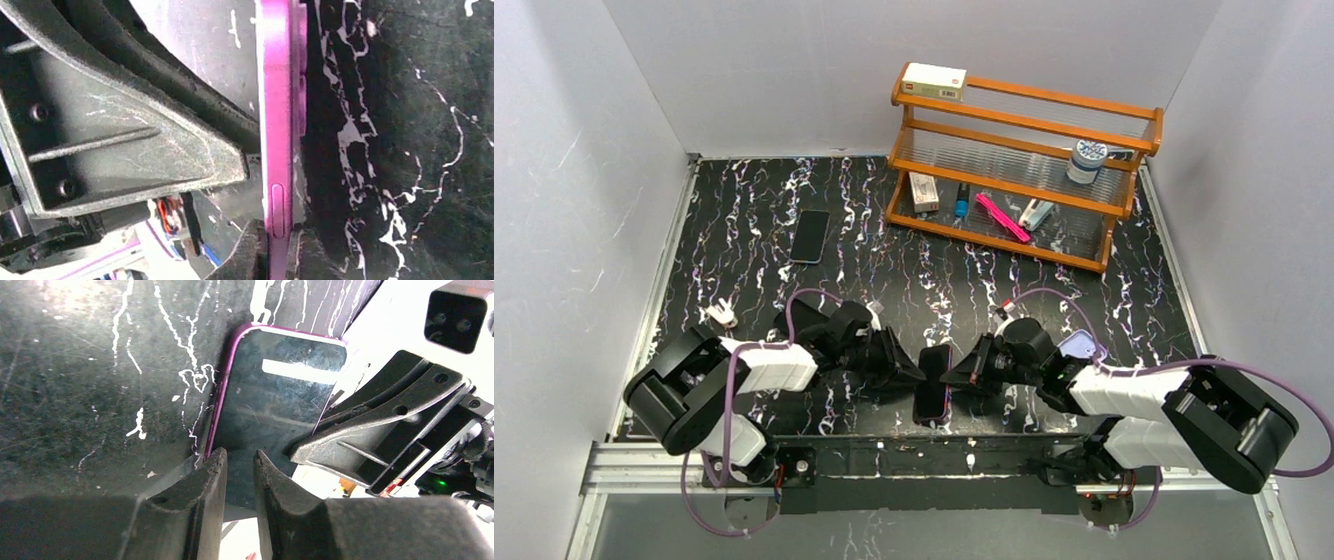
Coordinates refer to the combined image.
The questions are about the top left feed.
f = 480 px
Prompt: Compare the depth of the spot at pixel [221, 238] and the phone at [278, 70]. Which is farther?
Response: Looks like the spot at pixel [221, 238].

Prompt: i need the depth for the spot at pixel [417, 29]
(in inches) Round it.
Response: About 5 in from the camera.

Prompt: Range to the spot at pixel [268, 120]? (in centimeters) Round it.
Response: Approximately 11 cm.

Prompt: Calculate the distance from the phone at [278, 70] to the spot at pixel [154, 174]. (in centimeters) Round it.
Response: Best guess: 9 cm.

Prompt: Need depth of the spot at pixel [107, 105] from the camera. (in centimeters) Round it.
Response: Somewhere near 18 cm.

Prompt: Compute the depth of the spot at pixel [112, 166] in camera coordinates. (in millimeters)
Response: Its depth is about 183 mm.

